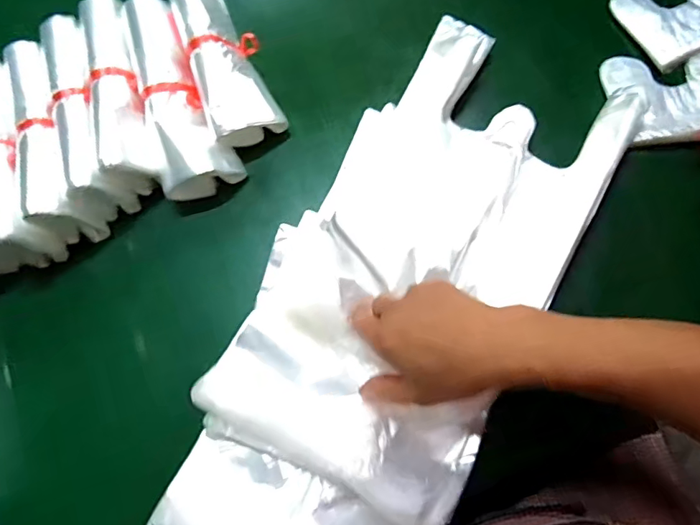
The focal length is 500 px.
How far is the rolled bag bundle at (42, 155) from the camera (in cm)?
47.6
